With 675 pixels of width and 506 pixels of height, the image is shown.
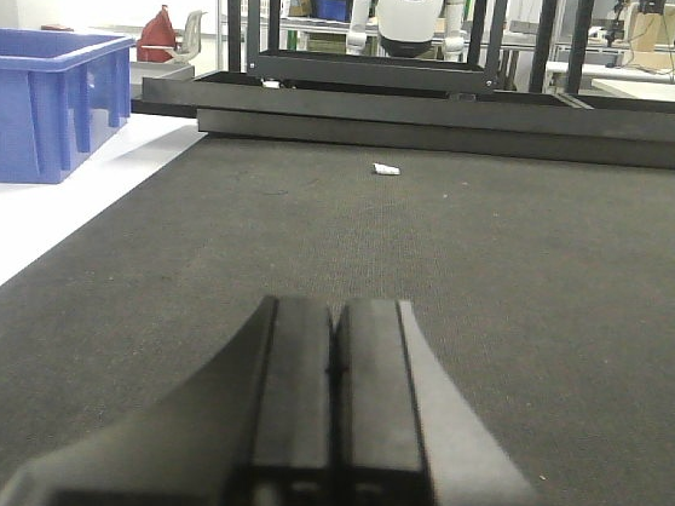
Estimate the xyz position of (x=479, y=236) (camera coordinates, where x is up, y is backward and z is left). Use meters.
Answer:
(0.017, -0.601, -0.142)

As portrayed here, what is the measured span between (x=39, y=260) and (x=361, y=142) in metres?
0.55

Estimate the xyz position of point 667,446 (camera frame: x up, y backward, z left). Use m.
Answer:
(-0.102, -0.332, -0.175)

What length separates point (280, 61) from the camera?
156.3 centimetres

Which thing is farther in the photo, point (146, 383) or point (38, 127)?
point (38, 127)

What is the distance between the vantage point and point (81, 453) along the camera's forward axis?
71mm

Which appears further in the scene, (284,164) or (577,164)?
(577,164)

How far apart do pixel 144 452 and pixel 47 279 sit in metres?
0.45

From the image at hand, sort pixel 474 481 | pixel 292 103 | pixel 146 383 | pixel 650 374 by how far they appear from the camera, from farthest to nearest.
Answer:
pixel 292 103
pixel 650 374
pixel 146 383
pixel 474 481

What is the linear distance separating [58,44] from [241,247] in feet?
2.41

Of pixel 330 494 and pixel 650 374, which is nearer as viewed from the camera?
pixel 330 494

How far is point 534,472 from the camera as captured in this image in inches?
12.11

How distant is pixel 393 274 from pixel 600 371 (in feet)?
0.57

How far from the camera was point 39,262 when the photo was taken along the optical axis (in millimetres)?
496

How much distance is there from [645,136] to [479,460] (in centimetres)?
94.4

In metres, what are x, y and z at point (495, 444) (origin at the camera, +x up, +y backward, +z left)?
(-0.025, -0.082, -0.021)

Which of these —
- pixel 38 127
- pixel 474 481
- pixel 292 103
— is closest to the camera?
pixel 474 481

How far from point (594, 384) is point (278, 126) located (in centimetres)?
65.9

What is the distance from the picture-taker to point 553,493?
297mm

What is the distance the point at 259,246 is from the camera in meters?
0.55

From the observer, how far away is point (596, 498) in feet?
0.97

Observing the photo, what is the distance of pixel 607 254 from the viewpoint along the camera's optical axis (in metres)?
0.58

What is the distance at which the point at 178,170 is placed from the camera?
2.521 feet
